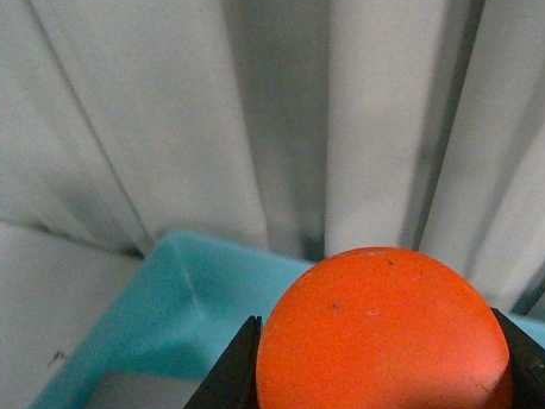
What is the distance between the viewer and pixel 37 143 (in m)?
0.386

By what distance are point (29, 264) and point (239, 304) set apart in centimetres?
24.8

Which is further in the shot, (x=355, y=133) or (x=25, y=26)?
(x=25, y=26)

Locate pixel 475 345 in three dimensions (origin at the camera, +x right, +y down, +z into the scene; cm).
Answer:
(3.5, 2.4, 7.8)

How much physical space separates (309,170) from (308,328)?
238mm

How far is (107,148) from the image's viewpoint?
1.136 ft

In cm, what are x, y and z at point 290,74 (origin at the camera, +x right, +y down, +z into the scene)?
(1.1, -7.3, 26.8)

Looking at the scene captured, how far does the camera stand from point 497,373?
7.6cm

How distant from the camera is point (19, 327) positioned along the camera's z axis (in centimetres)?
44.6

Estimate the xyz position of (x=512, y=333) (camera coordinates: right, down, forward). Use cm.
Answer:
(4.4, 2.4, 8.2)

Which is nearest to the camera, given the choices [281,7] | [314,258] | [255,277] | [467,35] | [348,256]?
[348,256]

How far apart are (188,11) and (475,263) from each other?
218mm

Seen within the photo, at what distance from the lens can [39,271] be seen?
1.620ft

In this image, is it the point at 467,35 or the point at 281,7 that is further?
the point at 281,7

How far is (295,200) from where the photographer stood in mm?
342

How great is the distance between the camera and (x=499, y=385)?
7.5 cm

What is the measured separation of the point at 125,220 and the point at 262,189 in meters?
0.148

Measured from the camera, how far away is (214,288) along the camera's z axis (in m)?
0.388

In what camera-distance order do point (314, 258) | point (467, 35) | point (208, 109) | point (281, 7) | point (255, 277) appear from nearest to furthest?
point (467, 35) < point (281, 7) < point (208, 109) < point (255, 277) < point (314, 258)

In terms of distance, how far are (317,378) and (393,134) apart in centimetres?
18.9

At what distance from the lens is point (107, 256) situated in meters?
0.497

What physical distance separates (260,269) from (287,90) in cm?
13.6
